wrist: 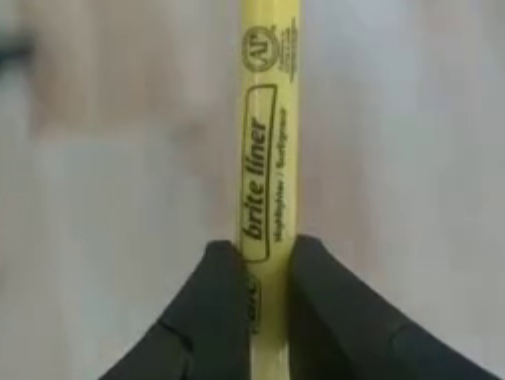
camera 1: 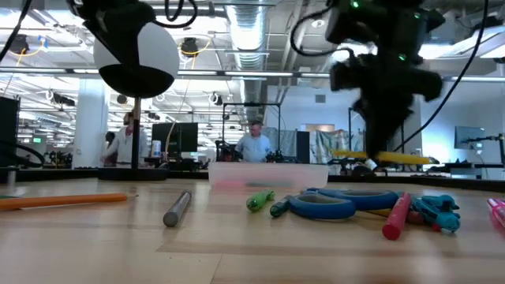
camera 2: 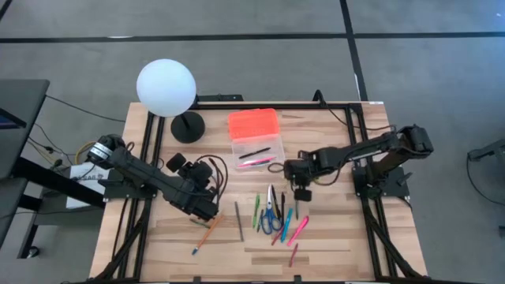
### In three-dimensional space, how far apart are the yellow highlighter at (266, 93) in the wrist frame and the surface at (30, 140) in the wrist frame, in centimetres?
around 8.1 cm

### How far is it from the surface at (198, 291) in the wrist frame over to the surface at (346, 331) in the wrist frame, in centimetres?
around 2.1 cm

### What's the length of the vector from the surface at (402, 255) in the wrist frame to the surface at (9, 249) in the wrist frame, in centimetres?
around 9.9 cm

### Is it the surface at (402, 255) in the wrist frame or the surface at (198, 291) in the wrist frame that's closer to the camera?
the surface at (198, 291) in the wrist frame

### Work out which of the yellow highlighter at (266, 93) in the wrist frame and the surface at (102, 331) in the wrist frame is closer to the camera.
the yellow highlighter at (266, 93) in the wrist frame

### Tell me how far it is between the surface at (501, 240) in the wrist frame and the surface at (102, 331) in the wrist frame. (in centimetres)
around 10.5 cm

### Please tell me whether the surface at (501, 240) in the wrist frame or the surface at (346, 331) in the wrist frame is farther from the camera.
the surface at (501, 240) in the wrist frame

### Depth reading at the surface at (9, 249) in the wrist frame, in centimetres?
around 15.6 cm

